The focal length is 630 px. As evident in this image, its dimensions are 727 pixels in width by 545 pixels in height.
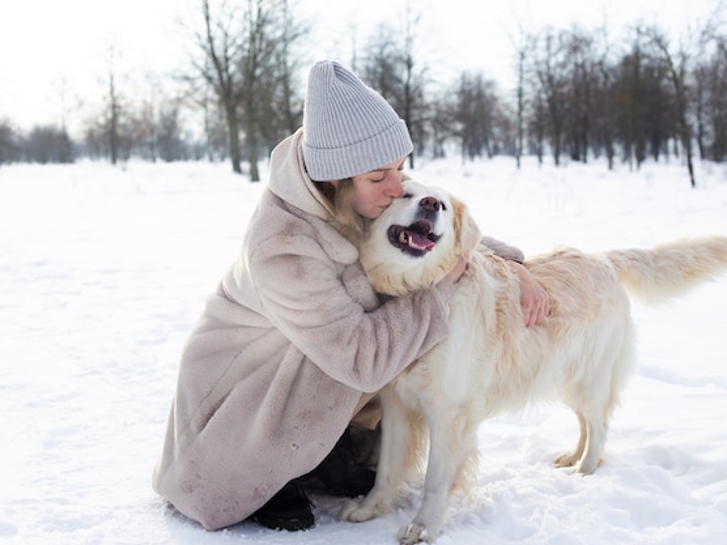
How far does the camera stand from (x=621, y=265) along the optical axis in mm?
3010

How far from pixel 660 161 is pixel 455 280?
42.2 meters

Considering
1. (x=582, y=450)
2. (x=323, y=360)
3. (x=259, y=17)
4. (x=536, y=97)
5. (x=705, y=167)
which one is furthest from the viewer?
(x=536, y=97)

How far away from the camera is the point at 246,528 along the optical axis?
7.53 feet

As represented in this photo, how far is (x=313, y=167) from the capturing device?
212cm

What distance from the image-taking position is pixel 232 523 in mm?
2256

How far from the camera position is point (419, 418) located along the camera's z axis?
2517 millimetres

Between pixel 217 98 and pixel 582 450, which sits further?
pixel 217 98

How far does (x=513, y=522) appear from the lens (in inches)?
91.6

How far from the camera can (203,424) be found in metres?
2.32

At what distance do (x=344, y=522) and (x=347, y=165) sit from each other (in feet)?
4.43

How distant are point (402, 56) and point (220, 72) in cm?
1073

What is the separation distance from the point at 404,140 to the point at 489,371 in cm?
94

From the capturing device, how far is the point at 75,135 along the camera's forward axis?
56231mm

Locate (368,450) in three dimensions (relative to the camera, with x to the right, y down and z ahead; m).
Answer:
(0.02, 0.80, 2.82)

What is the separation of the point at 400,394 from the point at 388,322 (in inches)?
14.6

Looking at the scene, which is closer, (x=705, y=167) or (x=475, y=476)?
(x=475, y=476)

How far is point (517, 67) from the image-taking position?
116ft

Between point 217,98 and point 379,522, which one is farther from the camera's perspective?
point 217,98

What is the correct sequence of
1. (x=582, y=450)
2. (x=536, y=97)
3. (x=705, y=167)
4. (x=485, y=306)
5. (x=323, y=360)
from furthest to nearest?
(x=536, y=97)
(x=705, y=167)
(x=582, y=450)
(x=485, y=306)
(x=323, y=360)

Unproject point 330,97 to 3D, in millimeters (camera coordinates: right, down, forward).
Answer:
(-110, -581, 2091)

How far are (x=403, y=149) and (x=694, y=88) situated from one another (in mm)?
41354

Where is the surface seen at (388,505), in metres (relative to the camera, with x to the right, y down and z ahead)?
(0.10, 0.92, 2.49)
